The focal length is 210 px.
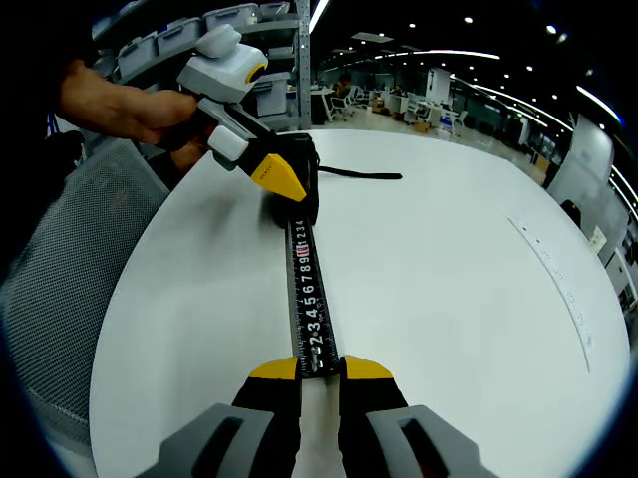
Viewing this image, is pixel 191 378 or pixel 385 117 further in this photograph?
pixel 385 117

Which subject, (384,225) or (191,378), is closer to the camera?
(191,378)

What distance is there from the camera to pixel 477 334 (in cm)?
13.5

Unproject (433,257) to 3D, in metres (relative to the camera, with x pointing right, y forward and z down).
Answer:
(0.113, 0.194, 0.004)

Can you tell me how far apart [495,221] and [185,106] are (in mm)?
417

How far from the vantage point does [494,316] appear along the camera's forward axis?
5.66 inches

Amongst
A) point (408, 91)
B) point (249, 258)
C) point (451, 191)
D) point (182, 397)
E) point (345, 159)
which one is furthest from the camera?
point (408, 91)

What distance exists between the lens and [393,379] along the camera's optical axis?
3.02 inches

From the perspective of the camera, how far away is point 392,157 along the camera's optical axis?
0.38 metres

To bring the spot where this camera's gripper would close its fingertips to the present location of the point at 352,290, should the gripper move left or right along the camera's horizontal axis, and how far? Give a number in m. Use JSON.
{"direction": "right", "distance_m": 0.020}

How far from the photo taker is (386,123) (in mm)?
3490

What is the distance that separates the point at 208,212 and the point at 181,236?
0.05 metres

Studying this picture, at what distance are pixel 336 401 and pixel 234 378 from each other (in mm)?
69

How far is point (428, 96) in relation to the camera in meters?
3.64

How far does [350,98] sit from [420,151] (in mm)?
4466

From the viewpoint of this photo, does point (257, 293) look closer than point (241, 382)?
No

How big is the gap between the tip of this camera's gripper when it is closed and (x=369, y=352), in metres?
0.03

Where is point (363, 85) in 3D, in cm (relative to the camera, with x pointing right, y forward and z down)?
(104.3, 401.7, -429.2)

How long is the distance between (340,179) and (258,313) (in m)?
0.23

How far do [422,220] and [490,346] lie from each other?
16.4 cm

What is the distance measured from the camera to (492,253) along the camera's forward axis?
199 mm

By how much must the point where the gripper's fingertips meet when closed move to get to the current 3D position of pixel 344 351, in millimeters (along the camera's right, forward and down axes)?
(11, 8, 5)

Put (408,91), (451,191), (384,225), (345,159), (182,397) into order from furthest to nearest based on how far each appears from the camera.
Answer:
1. (408,91)
2. (345,159)
3. (451,191)
4. (384,225)
5. (182,397)

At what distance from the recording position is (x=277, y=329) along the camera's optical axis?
14.4 centimetres

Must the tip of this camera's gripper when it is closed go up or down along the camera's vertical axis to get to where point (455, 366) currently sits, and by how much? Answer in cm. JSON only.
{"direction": "down", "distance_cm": 2.3}

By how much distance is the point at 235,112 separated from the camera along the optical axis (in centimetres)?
17.4

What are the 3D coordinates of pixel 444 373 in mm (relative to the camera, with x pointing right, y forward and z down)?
(88, 116, 87)
